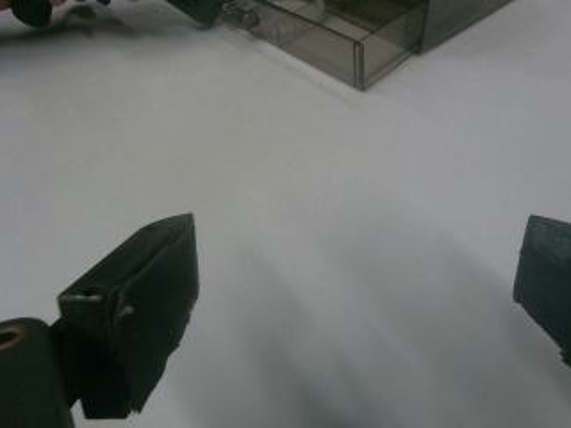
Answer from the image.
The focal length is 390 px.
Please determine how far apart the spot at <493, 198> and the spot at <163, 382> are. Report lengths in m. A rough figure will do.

Approx. 0.16 meters.

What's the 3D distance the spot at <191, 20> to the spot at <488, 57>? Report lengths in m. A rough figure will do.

Approx. 0.23 meters.

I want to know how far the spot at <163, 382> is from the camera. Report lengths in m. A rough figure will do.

Approx. 0.14 meters.

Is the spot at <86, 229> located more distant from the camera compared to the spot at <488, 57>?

No.

